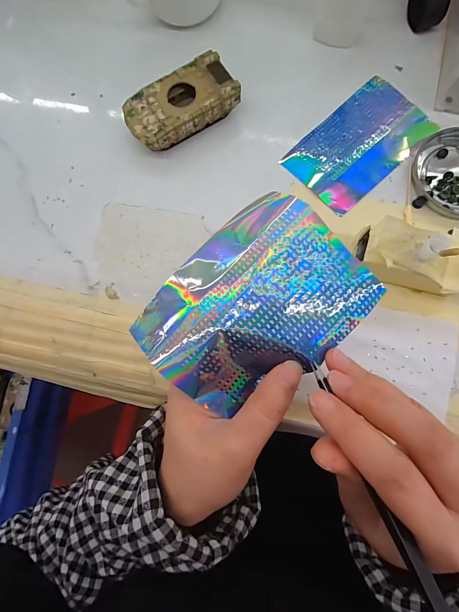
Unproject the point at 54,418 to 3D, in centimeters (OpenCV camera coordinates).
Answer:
(-28.4, 18.3, 47.9)

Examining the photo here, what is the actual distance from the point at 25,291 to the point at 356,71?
359 millimetres

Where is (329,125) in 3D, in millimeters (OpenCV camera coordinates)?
(90, -163, 265)

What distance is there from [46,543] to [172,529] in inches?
5.76

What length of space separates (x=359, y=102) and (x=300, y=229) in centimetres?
19.2

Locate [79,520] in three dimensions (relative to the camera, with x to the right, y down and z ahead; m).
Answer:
(-0.107, 0.153, 0.209)

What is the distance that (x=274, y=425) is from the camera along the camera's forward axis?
6.10 inches

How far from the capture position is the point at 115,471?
19.6 cm

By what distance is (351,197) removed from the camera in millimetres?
252

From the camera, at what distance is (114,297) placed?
0.816ft

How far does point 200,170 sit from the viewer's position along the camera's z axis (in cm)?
26.3

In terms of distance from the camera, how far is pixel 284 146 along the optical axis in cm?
26.6

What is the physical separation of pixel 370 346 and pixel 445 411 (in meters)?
0.070

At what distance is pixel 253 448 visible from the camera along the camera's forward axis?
5.99 inches

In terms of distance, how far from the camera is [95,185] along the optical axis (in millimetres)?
269

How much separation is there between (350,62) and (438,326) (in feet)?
0.833

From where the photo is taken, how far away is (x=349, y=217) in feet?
0.819

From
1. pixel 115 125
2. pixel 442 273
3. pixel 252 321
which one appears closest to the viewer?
pixel 252 321

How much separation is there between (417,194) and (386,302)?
98mm

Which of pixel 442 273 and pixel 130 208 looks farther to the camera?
pixel 130 208

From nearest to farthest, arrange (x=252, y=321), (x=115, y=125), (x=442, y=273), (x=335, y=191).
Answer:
(x=252, y=321), (x=442, y=273), (x=335, y=191), (x=115, y=125)

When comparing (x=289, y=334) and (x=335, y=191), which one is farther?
(x=335, y=191)

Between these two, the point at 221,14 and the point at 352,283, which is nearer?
the point at 352,283
